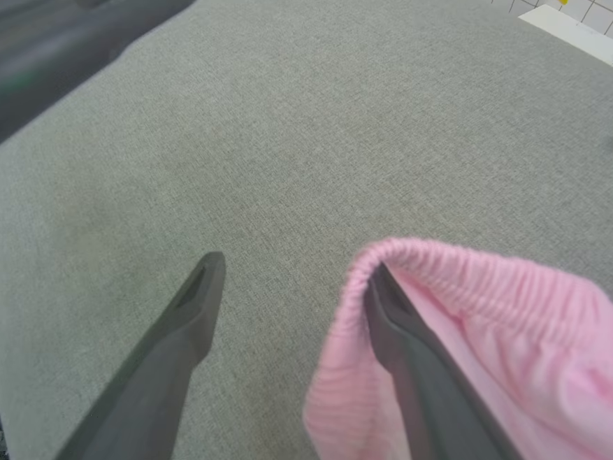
- I need the depth offset of the point at (226, 233) relative to the point at (147, 425), please. I need it in cm.
- 13.8 cm
- Give me the depth of the point at (578, 248). I need it in cm.
- 18.2 cm
- Please tell me the depth of the point at (330, 259) as seen from the camera. I need it in cm.
- 18.4 cm
- Going by depth from the camera, is the point at (239, 365) the nearer one relative to the point at (388, 5)?
- yes
- Give the depth of the point at (562, 84) relative to the camera. I need it in cm.
- 25.4 cm
- Give the 3D distance separating the point at (388, 5) and the point at (562, 84). I need it in cm.
- 15.9 cm
